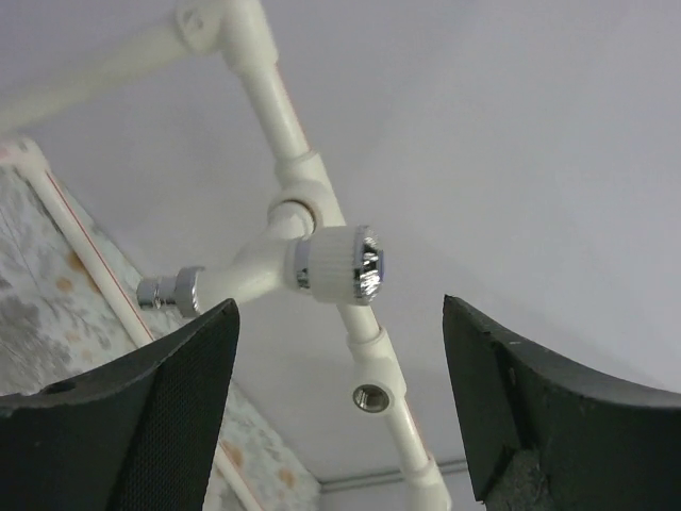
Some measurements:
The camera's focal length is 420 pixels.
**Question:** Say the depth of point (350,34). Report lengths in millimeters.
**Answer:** 450 mm

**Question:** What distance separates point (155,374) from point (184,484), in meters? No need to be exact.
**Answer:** 0.03 m

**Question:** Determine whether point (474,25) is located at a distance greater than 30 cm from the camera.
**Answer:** yes

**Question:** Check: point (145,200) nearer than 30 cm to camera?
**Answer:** no

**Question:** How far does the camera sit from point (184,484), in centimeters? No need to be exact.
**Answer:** 10 cm

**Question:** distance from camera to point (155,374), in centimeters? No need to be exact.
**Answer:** 8 cm

